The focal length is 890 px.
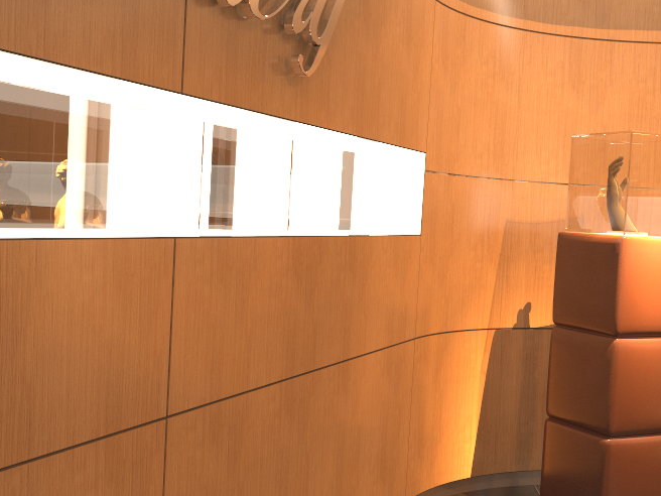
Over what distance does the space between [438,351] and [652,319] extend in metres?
1.05

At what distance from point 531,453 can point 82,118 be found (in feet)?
12.8

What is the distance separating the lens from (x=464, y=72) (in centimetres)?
474

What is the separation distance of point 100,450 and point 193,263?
61 cm

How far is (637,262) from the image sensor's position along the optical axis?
439cm

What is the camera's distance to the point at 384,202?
398 centimetres

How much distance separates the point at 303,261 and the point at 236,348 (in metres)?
0.53

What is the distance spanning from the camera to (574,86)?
17.1 ft

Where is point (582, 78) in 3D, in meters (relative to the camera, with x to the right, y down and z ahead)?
(1.43, -0.97, 5.22)

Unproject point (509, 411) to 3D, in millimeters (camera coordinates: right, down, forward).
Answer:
(1015, 934, 5171)

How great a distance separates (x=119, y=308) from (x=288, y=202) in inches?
39.0

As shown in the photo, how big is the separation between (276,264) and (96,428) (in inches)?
40.1

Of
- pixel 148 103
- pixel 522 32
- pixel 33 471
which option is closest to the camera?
pixel 33 471

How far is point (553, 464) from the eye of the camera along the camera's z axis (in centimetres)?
469

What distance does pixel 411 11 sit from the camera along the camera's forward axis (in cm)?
411

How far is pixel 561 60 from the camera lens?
5172 millimetres

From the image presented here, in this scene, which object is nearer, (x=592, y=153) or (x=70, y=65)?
(x=70, y=65)

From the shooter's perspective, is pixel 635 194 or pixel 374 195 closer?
pixel 374 195

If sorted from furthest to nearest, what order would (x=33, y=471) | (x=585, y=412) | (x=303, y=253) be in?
(x=585, y=412), (x=303, y=253), (x=33, y=471)

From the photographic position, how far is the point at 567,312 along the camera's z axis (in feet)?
15.2

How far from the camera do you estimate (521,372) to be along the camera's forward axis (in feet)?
17.0

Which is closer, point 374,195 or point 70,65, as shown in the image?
point 70,65

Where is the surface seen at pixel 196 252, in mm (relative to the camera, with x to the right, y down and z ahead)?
(-393, 13, 2610)
